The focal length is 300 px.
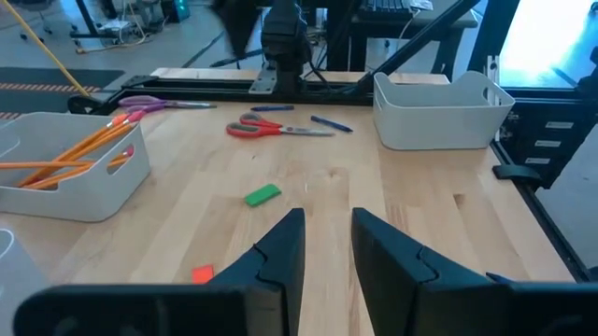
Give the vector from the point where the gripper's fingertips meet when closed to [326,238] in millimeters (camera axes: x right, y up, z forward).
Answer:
(20, -62, 253)

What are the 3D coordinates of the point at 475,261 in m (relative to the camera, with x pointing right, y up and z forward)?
(0.192, -0.101, 0.332)

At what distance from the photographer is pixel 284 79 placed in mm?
629

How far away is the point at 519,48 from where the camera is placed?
316.1 centimetres

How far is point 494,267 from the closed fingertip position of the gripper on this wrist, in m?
0.306

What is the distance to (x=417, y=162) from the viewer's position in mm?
471

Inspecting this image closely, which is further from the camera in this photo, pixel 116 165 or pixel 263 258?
pixel 116 165

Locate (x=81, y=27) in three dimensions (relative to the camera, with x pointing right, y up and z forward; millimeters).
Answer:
(-2904, 1897, 3960)

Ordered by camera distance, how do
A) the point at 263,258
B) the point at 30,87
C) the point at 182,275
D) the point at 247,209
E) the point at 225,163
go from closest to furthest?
1. the point at 263,258
2. the point at 182,275
3. the point at 247,209
4. the point at 225,163
5. the point at 30,87

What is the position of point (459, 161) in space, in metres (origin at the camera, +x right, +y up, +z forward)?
(0.247, 0.014, 0.471)

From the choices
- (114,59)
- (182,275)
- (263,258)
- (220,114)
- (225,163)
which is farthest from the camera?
(114,59)

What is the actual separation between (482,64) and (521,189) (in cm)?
25.7

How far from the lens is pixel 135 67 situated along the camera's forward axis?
3184mm

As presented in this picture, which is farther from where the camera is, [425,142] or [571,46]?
[571,46]

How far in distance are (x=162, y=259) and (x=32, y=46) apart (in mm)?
5062

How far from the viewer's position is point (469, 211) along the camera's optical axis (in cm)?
39.0

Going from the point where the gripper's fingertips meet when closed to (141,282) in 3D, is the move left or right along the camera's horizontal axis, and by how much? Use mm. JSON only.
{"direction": "left", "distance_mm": 182}

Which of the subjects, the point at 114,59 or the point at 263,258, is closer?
the point at 263,258

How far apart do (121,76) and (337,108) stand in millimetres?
3158

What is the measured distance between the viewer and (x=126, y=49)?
369.0 cm

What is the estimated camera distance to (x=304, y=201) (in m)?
0.412

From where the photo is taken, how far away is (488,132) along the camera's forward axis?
47.3 cm

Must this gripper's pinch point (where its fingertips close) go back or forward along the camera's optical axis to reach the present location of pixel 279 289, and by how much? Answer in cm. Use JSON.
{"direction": "back", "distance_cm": 5.3}

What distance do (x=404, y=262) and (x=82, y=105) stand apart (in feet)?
2.384

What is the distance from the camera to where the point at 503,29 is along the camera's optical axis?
1.686ft

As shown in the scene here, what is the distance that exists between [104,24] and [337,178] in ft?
15.545

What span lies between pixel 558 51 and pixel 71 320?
13.838 ft
